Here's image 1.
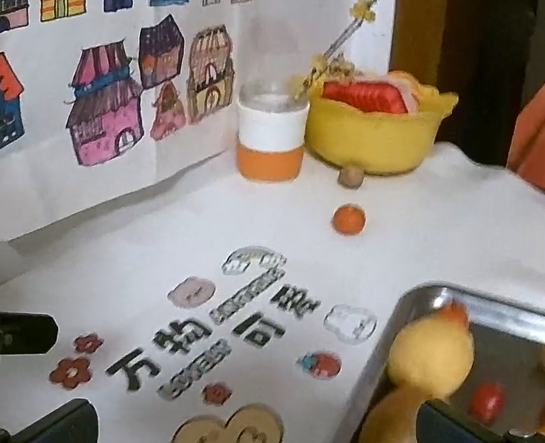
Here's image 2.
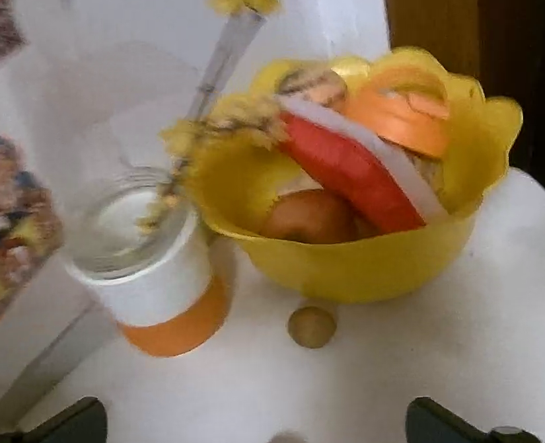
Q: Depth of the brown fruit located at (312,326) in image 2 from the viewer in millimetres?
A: It's roughly 297 millimeters from the lens.
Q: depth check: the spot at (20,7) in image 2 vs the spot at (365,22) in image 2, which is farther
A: The spot at (365,22) in image 2 is the more distant one.
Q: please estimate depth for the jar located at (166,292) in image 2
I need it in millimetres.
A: Its depth is about 276 millimeters.
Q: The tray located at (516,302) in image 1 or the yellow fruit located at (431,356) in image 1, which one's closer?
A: Pretty sure it's the yellow fruit.
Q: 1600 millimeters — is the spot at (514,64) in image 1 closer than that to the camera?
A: yes
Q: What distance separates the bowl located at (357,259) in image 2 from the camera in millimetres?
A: The depth is 248 millimeters.
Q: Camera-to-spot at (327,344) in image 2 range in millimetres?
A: That's 307 millimeters.
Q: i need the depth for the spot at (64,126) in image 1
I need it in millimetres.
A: The camera is 401 millimeters from the spot at (64,126) in image 1.
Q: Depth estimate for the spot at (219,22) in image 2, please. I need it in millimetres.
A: I'd estimate 340 millimeters.
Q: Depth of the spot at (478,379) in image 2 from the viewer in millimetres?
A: Estimated at 265 millimeters.
